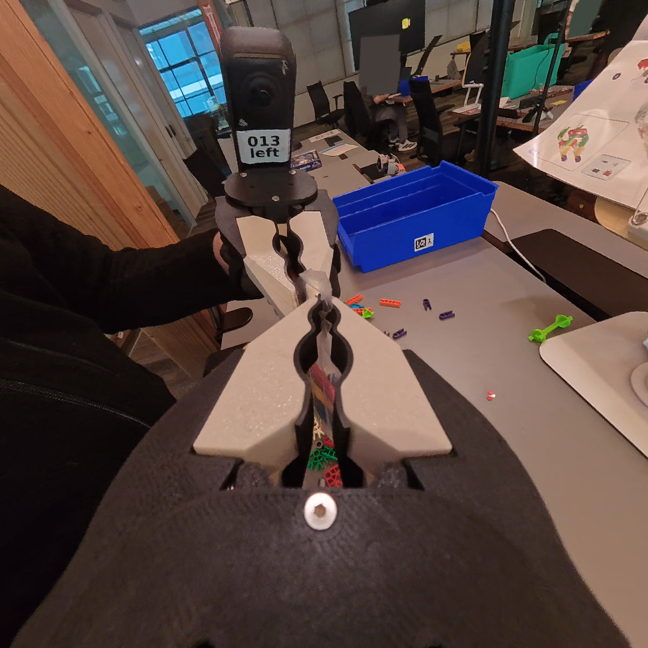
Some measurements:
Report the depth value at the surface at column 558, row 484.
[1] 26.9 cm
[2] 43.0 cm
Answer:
1
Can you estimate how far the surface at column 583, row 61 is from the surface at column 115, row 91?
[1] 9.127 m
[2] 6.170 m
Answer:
2
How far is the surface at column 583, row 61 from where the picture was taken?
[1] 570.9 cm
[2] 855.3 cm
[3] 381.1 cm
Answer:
3
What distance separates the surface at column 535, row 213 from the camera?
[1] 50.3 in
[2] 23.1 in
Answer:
2
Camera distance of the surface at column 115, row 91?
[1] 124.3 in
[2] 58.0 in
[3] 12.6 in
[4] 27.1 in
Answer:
1
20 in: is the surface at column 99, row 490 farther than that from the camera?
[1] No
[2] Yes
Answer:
1
